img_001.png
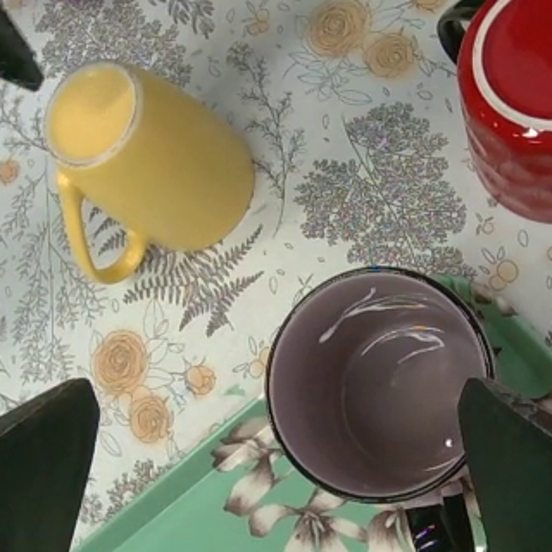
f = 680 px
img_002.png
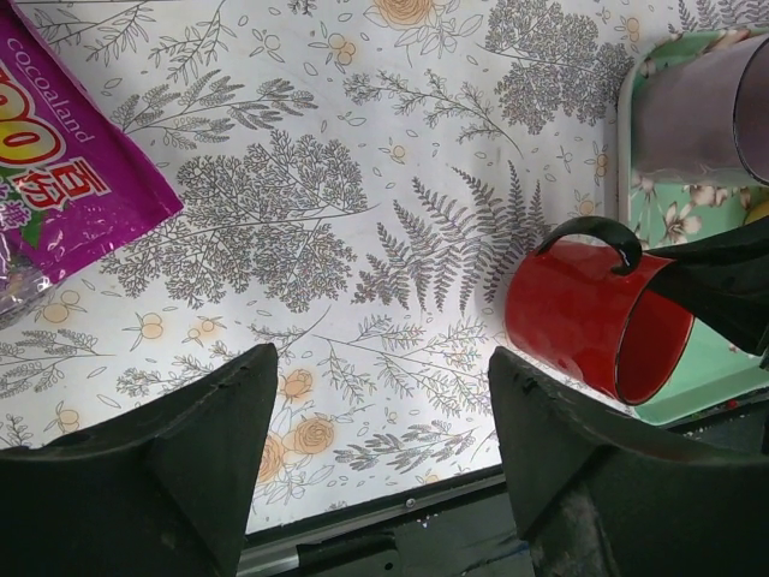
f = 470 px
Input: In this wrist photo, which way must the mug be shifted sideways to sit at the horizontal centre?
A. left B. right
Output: A. left
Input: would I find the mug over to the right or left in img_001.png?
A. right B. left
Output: B. left
